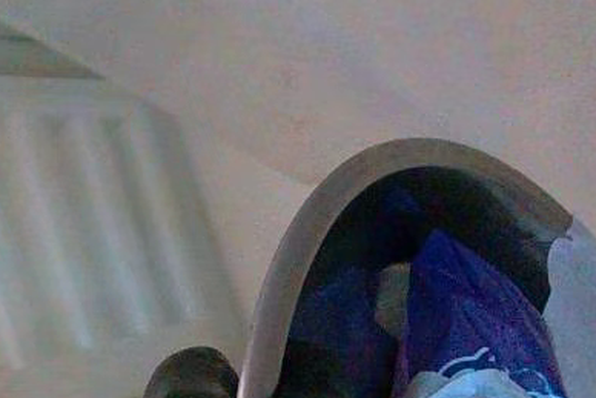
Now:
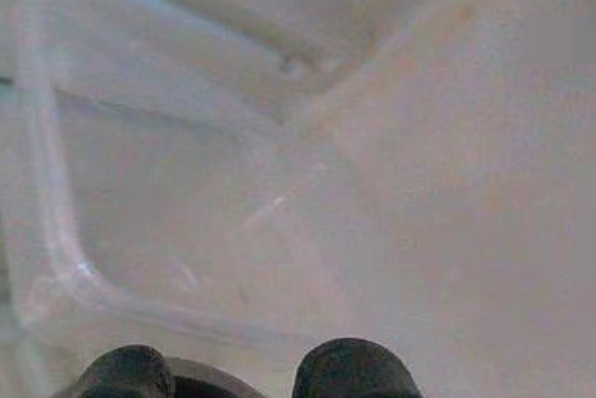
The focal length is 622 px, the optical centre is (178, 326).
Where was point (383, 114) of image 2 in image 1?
out of view
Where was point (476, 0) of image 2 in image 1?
out of view
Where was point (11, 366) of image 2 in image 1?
out of view
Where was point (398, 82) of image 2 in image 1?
out of view
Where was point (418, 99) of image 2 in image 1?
out of view
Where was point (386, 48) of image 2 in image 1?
out of view
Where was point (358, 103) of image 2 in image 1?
out of view
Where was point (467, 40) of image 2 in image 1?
out of view
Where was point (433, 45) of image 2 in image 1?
out of view
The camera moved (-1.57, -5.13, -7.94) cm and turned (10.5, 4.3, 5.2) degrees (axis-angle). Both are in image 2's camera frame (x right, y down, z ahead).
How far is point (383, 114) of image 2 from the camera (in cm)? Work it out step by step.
Match in image 1: out of view, so can't triangulate
Depth ≈ 32.0 cm
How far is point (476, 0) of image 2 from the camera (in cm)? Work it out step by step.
Match in image 1: out of view, so can't triangulate
Depth ≈ 29.1 cm
